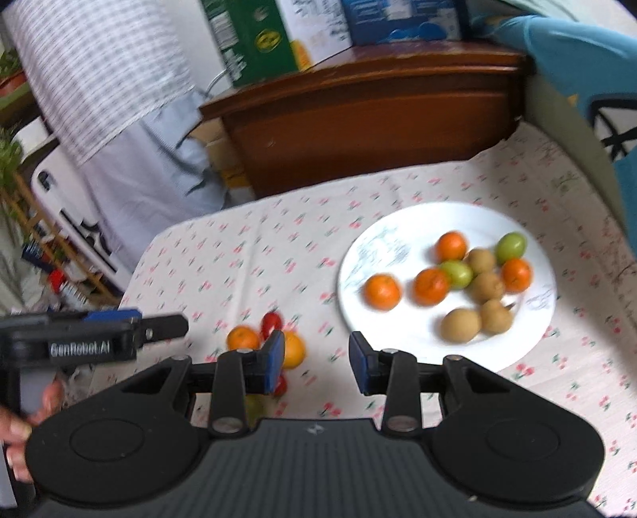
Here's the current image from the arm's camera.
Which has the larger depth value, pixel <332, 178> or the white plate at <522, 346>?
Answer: Pixel <332, 178>
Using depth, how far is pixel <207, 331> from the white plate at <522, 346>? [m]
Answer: 0.30m
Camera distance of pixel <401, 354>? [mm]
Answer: 94mm
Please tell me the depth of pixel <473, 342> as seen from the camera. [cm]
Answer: 20cm
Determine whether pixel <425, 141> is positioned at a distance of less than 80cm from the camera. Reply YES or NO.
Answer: YES
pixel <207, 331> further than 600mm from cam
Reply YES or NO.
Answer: NO
